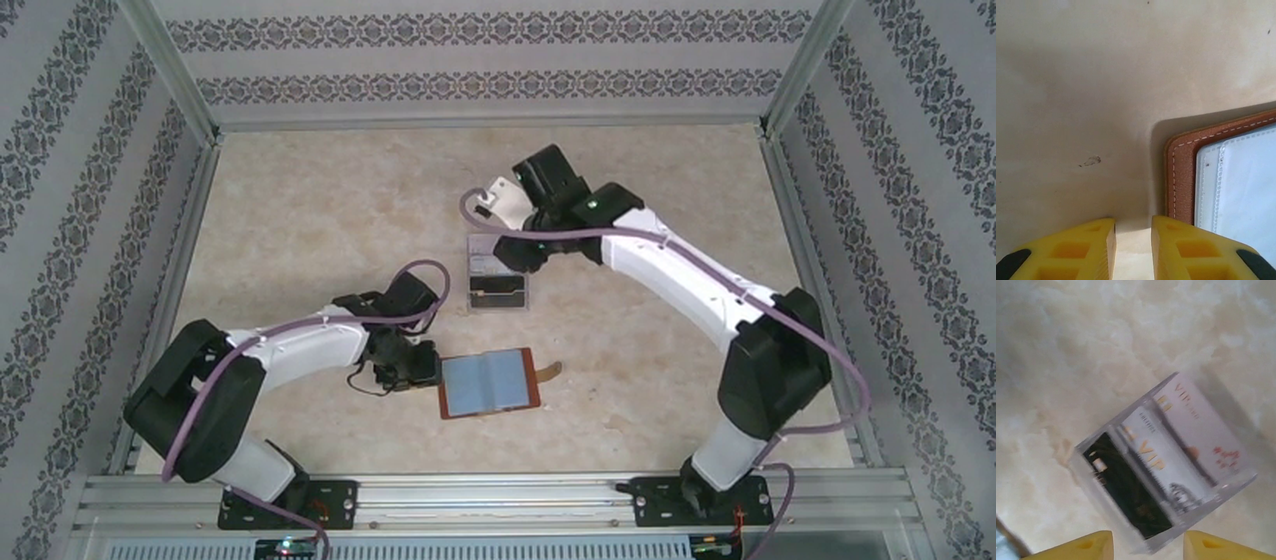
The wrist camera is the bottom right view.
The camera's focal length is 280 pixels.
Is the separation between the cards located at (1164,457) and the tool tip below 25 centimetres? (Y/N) Y
